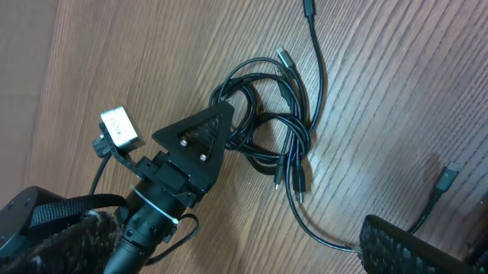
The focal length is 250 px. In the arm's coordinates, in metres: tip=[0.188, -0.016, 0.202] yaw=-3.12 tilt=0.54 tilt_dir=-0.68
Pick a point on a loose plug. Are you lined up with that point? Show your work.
Loose plug: pixel (447, 176)
Where the gripper would land: (318, 150)
Error right in the image ~ 0.118 m
Error up in the image ~ -0.014 m
Image right, in the arm's axes = (cos(yaw), sin(yaw)) = (cos(-3.12), sin(-3.12)) = (-1.000, -0.022)
Image up, in the arm's axes = (-sin(yaw), cos(yaw)) = (0.022, -1.000)
Move = error right * image right + error up * image up = 0.118 * (-1.000, -0.022) + (-0.014) * (0.022, -1.000) = (-0.118, 0.011) m
Goal = tip + move = (0.188, -0.016) + (-0.118, 0.011) = (0.070, -0.005) m
Length of the move = sqrt((-0.118)**2 + 0.011**2) = 0.119 m
Lined up (within 0.02 m)? 0.119 >= 0.02, so no
